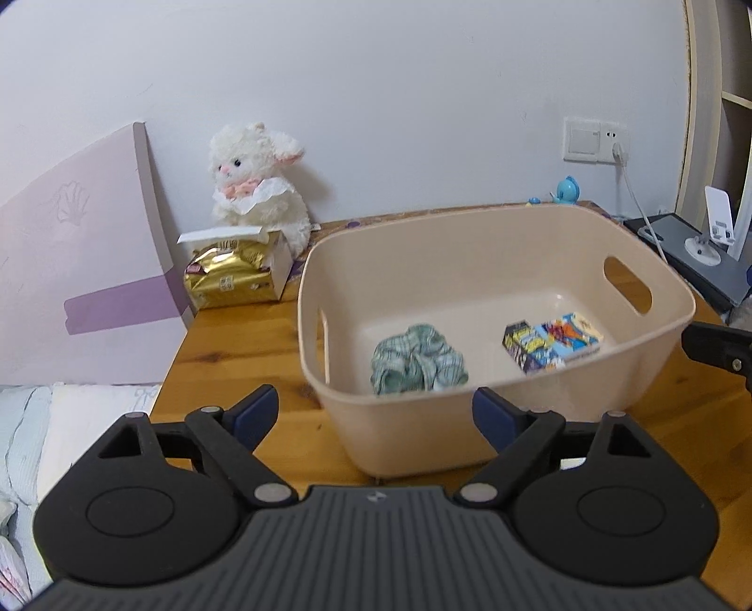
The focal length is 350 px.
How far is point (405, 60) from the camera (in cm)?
47.8
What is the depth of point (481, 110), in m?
0.534
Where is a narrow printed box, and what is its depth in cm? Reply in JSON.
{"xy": [522, 346], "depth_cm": 30.8}
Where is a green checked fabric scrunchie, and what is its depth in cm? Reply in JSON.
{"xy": [419, 364], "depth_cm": 29.1}
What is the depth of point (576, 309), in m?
0.362
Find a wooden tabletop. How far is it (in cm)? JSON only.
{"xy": [245, 376], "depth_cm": 35.6}
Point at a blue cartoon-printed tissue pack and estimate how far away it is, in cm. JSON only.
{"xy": [571, 339], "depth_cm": 30.5}
